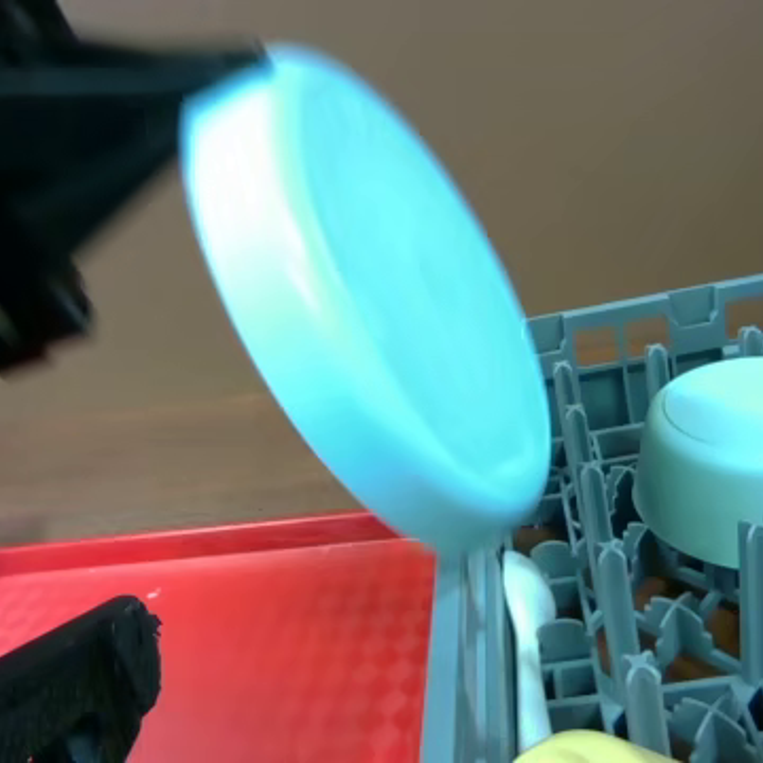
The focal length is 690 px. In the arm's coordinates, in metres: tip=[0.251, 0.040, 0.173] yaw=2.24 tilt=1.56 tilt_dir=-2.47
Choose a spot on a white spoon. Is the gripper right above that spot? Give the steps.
White spoon: at (533, 607)
Spot straight below the gripper: below the picture
Error right in the picture: about -0.009 m
Error up in the picture: about 0.158 m
Picture right, in the arm's axes = (cos(yaw), sin(yaw)) = (cos(2.24), sin(2.24)) = (-0.620, 0.784)
Picture up, in the arm's axes = (-sin(yaw), cos(yaw)) = (-0.784, -0.620)
Move = error right * picture right + error up * picture up = -0.009 * (-0.620, 0.784) + 0.158 * (-0.784, -0.620) = (-0.118, -0.105) m
Target = tip + move = (0.251, 0.040) + (-0.118, -0.105) = (0.133, -0.065) m
Length of the move = sqrt((-0.118)^2 + (-0.105)^2) = 0.158 m
Lined up (within 0.02 m)? 0.158 >= 0.02, so no
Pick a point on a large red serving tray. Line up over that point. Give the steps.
Large red serving tray: at (287, 600)
Spot straight below the gripper: below the picture
Error right in the picture: about -0.153 m
Error up in the picture: about 0.228 m
Picture right, in the arm's axes = (cos(yaw), sin(yaw)) = (cos(2.24), sin(2.24)) = (-0.620, 0.784)
Picture up, in the arm's axes = (-sin(yaw), cos(yaw)) = (-0.784, -0.620)
Move = error right * picture right + error up * picture up = -0.153 * (-0.620, 0.784) + 0.228 * (-0.784, -0.620) = (-0.084, -0.261) m
Target = tip + move = (0.251, 0.040) + (-0.084, -0.261) = (0.167, -0.221) m
Length of the move = sqrt((-0.084)^2 + (-0.261)^2) = 0.274 m
Lined up before moving (within 0.02 m)? 0.274 >= 0.02, so no
